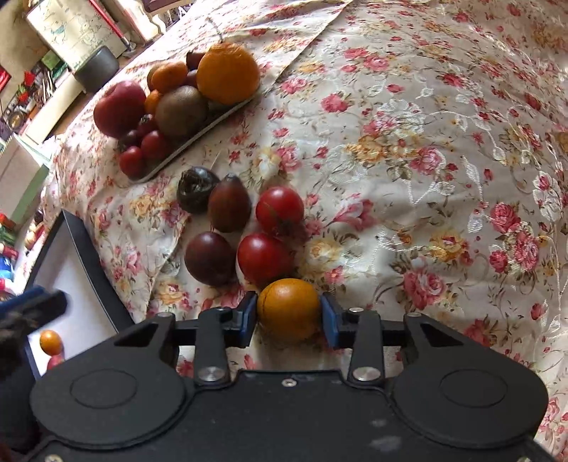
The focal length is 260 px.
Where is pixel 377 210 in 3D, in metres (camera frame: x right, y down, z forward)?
(0.057, -0.016, 0.168)

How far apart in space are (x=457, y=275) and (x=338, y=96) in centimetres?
17.7

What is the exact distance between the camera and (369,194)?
17.2cm

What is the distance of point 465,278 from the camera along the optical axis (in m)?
0.142

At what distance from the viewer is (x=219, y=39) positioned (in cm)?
30.6

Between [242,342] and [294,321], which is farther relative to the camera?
[294,321]

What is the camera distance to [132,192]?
23.5cm

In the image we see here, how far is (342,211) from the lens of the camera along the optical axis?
17.3 cm

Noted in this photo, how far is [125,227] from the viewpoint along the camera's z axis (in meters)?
0.228

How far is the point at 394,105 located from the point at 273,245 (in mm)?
155

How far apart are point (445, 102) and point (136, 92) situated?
0.329 m

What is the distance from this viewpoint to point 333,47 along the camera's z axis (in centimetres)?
24.6

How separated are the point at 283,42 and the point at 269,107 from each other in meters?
0.140

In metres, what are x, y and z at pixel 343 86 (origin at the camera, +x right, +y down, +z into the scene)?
(0.049, -0.136, 0.215)

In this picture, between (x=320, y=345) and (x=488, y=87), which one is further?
(x=488, y=87)

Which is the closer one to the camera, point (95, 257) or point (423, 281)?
point (423, 281)

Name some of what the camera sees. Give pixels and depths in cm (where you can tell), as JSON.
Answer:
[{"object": "small orange fruit", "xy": [50, 342]}, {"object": "dark wrinkled fruit", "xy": [196, 188], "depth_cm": 20.1}, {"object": "orange tomato", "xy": [288, 308], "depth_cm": 12.3}]

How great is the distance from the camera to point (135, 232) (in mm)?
222
